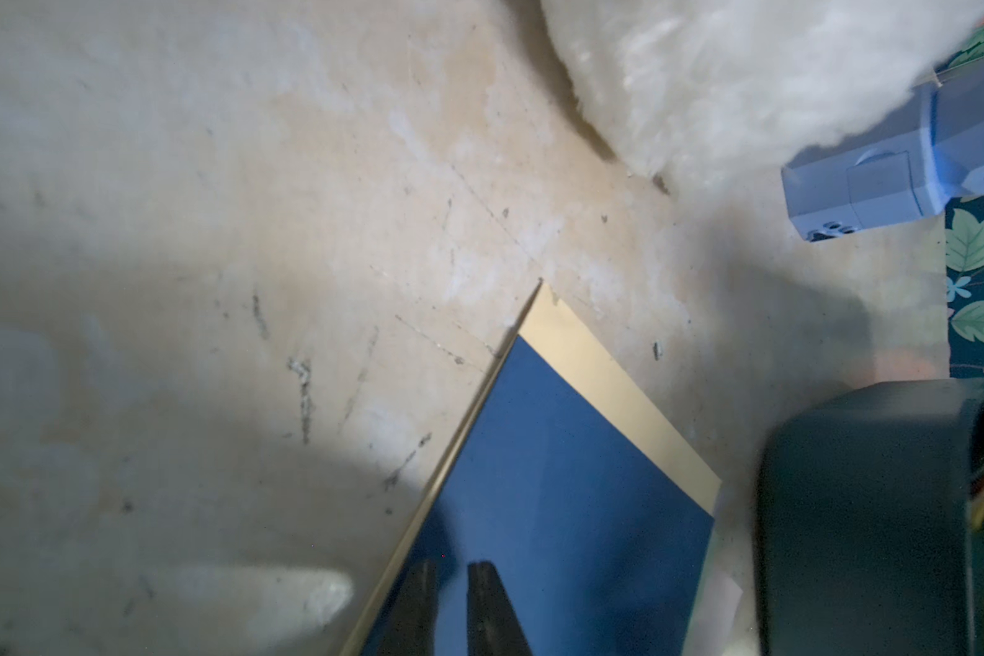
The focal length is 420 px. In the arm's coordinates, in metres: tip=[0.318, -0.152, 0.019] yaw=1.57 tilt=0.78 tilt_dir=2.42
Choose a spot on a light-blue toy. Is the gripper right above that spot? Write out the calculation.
Light-blue toy: at (932, 144)
Where the gripper would land: (438, 567)
Gap right in the image ≈ 0.230 m
Gap up in the image ≈ 0.145 m
Image right, in the arm's axes = (cos(yaw), sin(yaw)) = (cos(1.57), sin(1.57)) = (0.001, 1.000)
Image up, in the arm's axes = (-sin(yaw), cos(yaw)) = (-1.000, 0.001)
Move = gap right * image right + gap up * image up = 0.230 * (0.001, 1.000) + 0.145 * (-1.000, 0.001) = (-0.145, 0.230) m
New position = tip + move = (0.318, -0.152) + (-0.145, 0.230) = (0.173, 0.078) m
Distance to move = sqrt((-0.145)^2 + 0.230^2) = 0.272 m
Lined up (within 0.02 m)? 0.272 >= 0.02, so no
